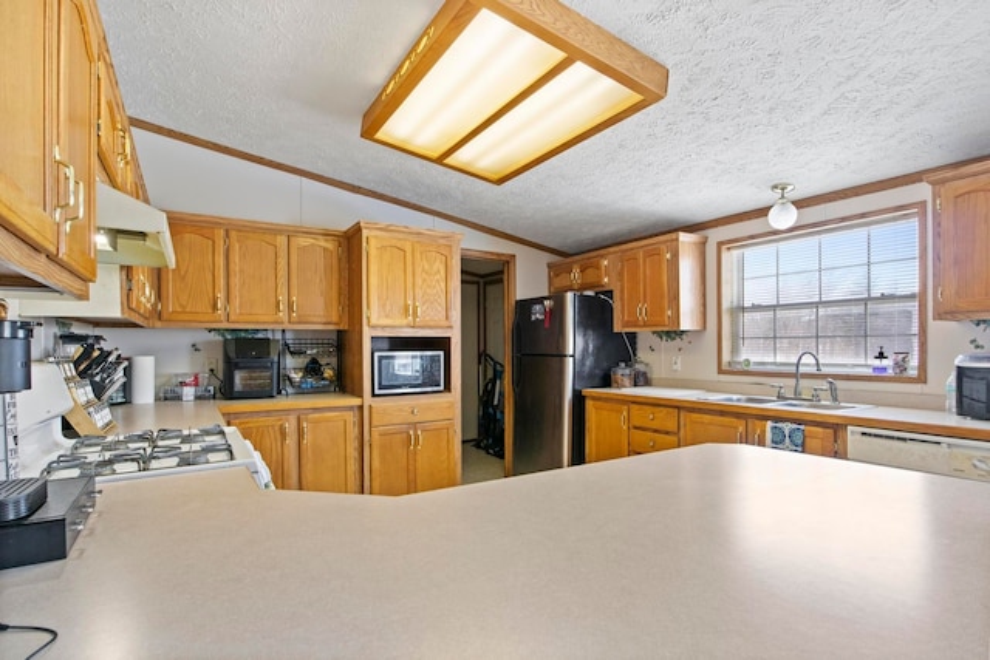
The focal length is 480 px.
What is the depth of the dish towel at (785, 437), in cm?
252.9
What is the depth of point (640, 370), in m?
4.031
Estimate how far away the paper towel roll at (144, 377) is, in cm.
305.1
